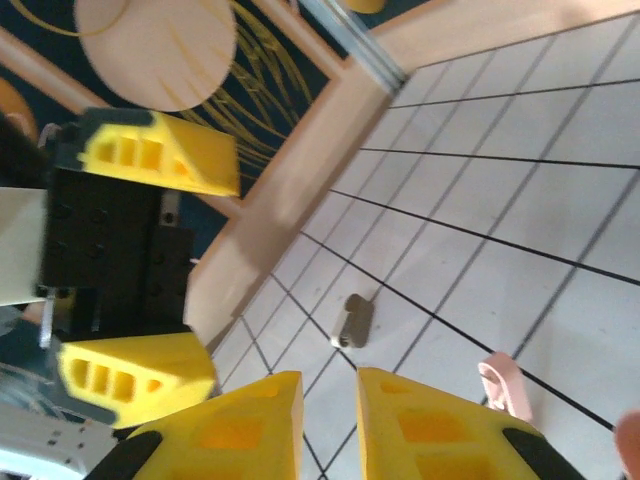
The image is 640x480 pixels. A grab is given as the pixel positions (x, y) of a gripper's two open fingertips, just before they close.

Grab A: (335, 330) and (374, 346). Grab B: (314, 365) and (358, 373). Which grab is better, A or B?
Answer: A

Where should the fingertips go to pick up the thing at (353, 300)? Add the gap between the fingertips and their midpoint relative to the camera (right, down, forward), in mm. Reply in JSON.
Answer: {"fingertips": [[350, 356], [366, 295]], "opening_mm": 80, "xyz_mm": [48, 99, 484]}

